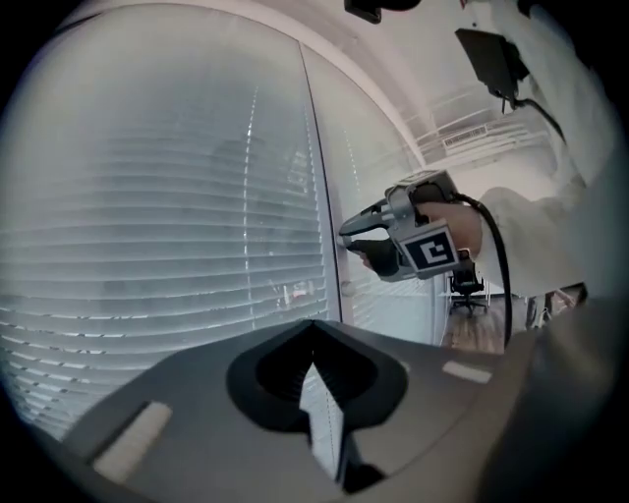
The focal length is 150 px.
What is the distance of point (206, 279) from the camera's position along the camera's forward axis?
0.485 ft

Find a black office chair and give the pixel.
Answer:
[466,291]

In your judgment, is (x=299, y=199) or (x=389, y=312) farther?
(x=389, y=312)

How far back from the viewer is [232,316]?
6.22 inches

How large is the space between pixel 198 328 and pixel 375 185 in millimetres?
543

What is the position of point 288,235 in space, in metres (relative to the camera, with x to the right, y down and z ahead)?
(-0.035, -0.024, 0.219)

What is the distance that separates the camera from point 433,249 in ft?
0.412

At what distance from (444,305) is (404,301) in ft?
4.967

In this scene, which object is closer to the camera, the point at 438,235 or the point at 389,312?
the point at 438,235

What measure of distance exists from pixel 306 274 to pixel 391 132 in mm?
1173

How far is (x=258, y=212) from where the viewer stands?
0.196 m

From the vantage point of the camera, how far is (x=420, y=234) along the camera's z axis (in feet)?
0.409

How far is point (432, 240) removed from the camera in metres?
0.121

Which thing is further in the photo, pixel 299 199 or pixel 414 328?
pixel 414 328

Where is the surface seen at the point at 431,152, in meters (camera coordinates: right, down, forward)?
(2.126, -1.743, 1.910)

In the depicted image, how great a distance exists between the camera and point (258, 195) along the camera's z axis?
0.650 feet

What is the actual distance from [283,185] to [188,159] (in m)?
0.142

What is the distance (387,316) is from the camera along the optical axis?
1.236 ft
